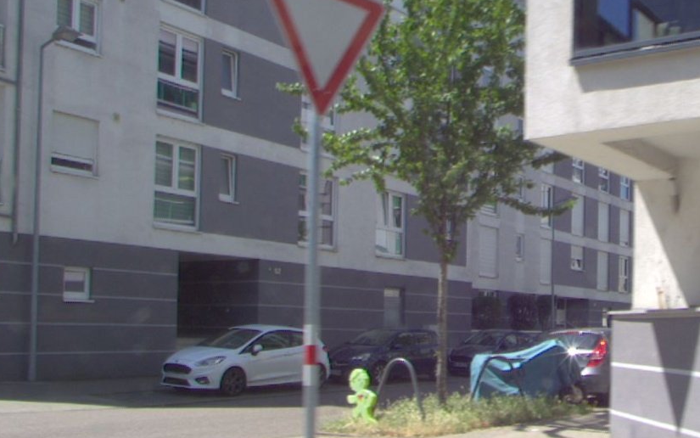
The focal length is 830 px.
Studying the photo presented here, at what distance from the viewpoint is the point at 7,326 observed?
1979 centimetres

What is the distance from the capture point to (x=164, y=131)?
2305cm

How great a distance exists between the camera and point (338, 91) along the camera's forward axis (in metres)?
4.55

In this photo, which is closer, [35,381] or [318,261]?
[35,381]

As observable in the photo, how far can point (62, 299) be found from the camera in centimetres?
2073

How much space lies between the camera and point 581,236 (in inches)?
1792

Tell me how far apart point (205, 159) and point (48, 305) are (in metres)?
5.68

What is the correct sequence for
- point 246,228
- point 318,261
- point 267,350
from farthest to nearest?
point 318,261, point 246,228, point 267,350

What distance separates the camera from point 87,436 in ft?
37.5

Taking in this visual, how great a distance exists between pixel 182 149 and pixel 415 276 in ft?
33.1

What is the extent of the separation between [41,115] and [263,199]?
21.4 ft

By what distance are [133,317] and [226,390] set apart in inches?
188

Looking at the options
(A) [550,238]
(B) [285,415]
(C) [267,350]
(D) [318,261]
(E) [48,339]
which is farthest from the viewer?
(A) [550,238]

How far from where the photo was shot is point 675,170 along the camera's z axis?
8.95 metres

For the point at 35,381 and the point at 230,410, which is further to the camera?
the point at 35,381

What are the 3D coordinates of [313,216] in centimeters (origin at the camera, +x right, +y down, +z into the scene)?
(-104, -3, 2693)

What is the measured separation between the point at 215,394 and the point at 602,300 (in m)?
33.8

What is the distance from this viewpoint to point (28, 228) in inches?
801

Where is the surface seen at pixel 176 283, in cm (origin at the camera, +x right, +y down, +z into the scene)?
(-436, 165, 2294)

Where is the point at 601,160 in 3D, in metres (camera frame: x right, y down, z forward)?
(2.55, -0.59, 8.28)

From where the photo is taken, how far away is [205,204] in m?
23.8

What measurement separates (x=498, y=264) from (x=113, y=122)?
849 inches

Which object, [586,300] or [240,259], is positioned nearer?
[240,259]
